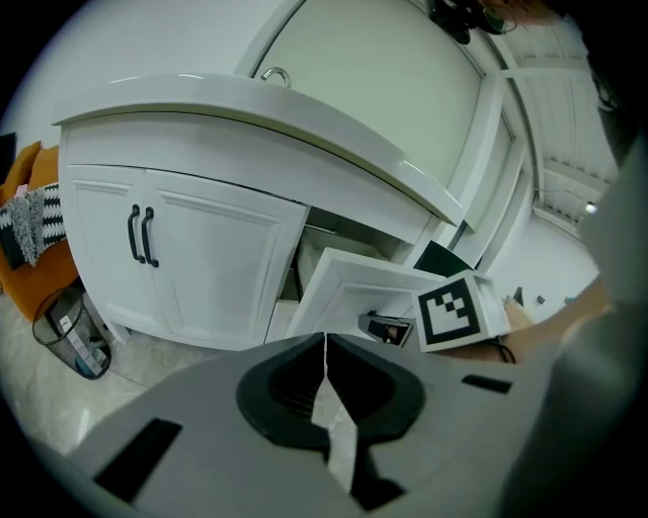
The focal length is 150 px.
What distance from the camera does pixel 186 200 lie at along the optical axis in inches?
7.50

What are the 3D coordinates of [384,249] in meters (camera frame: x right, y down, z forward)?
(0.186, -0.029, 0.456)

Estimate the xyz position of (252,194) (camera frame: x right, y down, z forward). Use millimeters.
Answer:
(-113, -102, 219)

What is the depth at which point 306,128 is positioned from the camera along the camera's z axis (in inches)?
6.27

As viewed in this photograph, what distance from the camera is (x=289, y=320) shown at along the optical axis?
1.302ft

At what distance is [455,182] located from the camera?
39.00 inches

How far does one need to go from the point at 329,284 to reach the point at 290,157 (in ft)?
0.642

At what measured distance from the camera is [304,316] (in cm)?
20.7

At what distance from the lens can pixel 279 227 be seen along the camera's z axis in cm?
26.0

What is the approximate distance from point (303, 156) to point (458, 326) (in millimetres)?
287

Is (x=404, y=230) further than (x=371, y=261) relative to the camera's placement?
Yes

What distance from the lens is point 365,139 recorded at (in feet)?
0.591

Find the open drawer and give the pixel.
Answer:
[344,288]

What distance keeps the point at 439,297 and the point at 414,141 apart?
3.960 ft

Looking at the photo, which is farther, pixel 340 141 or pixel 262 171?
pixel 262 171

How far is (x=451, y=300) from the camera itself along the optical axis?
12.1 centimetres

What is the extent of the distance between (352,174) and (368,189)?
4.2cm

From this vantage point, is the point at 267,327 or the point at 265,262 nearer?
the point at 265,262
